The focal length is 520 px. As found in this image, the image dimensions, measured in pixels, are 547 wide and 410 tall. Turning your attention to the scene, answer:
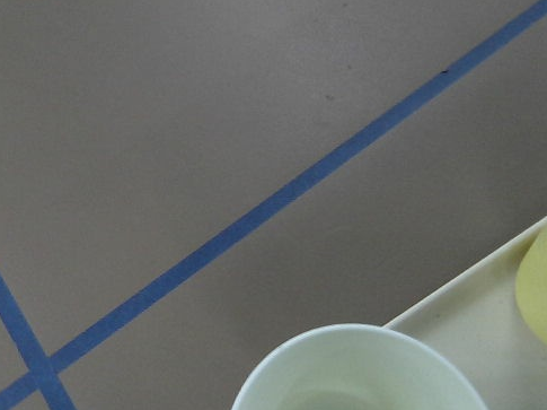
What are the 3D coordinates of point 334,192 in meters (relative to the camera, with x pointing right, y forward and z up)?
(0.032, 0.277, 0.006)

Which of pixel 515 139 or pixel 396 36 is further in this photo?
pixel 396 36

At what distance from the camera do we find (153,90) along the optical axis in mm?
313

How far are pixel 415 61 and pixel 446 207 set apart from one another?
94mm

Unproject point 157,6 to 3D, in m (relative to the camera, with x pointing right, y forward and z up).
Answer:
(-0.076, 0.344, 0.130)

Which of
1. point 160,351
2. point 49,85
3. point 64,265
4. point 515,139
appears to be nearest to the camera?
point 160,351

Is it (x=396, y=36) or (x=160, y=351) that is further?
(x=396, y=36)

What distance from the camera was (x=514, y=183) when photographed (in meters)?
0.275

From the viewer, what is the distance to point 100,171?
0.290 m

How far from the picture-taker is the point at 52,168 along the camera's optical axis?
11.48 inches

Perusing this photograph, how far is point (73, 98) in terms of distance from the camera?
12.33 inches

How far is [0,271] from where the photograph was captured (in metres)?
0.265

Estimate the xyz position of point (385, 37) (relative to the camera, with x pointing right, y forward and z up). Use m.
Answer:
(0.066, 0.323, 0.100)

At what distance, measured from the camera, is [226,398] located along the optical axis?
233 mm

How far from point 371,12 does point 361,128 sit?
3.36 inches

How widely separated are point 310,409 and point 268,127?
152 mm

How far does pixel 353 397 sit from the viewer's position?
22.9 cm

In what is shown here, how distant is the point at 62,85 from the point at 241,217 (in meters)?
0.146

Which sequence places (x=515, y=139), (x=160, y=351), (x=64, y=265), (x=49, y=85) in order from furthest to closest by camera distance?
(x=49, y=85)
(x=515, y=139)
(x=64, y=265)
(x=160, y=351)

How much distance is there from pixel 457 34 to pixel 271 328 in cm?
20.7

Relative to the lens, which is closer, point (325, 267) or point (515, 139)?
point (325, 267)

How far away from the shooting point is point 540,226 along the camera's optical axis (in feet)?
0.850

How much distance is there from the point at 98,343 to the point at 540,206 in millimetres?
228
